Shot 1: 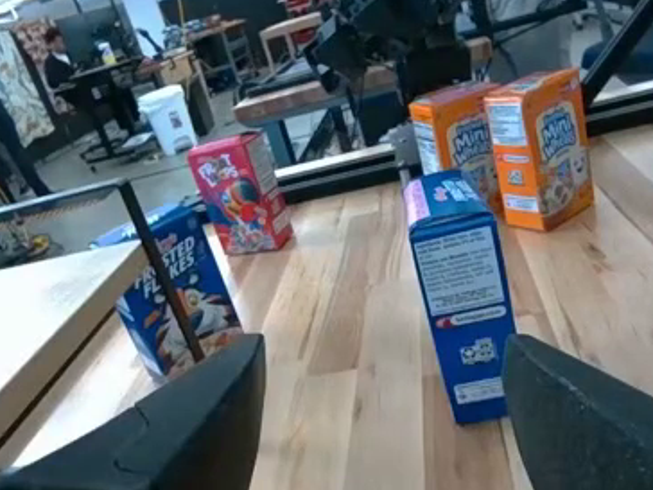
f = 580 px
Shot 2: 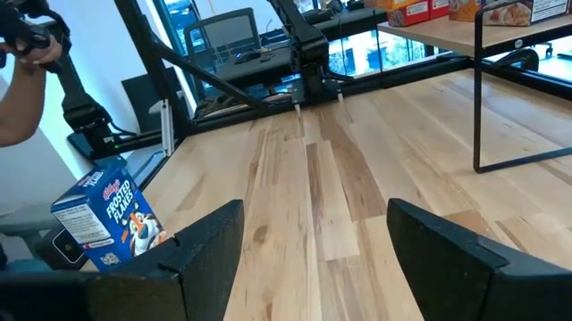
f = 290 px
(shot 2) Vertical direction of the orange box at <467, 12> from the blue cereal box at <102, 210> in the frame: up
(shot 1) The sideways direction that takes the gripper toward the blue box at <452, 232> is right.
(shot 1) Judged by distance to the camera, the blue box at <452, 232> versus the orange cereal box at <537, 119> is closer.
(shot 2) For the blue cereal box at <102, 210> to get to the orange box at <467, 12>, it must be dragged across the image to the right.
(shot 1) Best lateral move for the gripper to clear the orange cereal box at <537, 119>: left.
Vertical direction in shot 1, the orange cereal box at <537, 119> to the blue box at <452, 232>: down.
